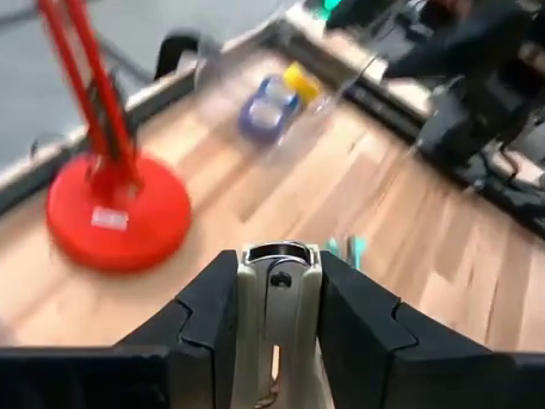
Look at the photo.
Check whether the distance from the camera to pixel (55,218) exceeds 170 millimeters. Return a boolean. true
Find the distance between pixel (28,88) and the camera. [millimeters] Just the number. 1489
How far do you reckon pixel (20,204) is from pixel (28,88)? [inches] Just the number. 56.1
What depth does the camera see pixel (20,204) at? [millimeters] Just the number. 370
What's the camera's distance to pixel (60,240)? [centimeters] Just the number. 34.6
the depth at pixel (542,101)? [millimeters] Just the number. 256
